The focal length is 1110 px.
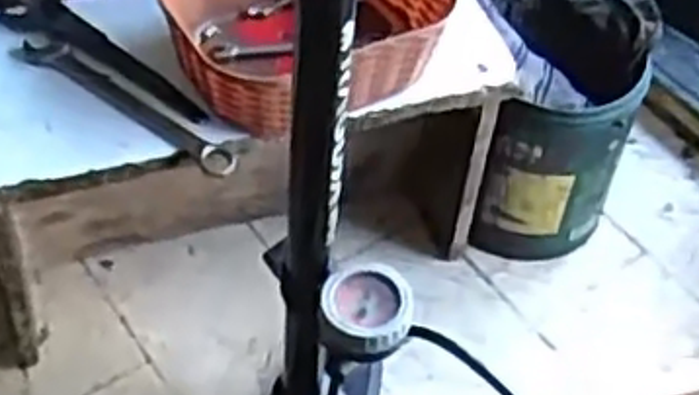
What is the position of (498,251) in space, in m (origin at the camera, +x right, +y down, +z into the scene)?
(0.145, 0.052, 1.080)

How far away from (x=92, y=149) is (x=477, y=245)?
1.395 feet

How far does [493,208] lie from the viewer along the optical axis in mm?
1029

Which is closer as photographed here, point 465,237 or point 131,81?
point 131,81

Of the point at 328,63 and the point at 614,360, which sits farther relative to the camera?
the point at 614,360

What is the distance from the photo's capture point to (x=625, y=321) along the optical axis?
103.1 cm

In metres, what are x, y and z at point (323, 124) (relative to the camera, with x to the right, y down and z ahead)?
(-0.017, -0.046, 0.693)

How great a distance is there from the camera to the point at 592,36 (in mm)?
1003

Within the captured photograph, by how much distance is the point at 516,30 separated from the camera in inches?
39.52

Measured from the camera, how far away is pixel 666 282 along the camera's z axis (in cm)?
107.2

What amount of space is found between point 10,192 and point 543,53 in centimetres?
48.9

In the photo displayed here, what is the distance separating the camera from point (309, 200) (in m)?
0.717

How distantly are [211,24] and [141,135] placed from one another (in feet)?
0.406

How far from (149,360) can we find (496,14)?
43.0 centimetres

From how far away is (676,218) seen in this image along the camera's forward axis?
1120 mm

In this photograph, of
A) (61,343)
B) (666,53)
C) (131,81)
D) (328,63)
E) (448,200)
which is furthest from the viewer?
(666,53)

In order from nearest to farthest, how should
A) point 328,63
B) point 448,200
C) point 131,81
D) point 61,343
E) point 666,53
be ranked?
point 328,63 → point 131,81 → point 61,343 → point 448,200 → point 666,53

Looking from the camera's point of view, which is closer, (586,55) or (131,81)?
(131,81)

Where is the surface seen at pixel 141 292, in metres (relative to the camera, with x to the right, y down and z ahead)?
(-0.190, 0.086, 1.017)

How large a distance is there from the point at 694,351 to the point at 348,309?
0.422 meters

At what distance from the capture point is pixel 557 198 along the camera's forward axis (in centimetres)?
100.1

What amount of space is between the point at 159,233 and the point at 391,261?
0.223m

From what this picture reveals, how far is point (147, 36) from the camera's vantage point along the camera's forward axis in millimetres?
866
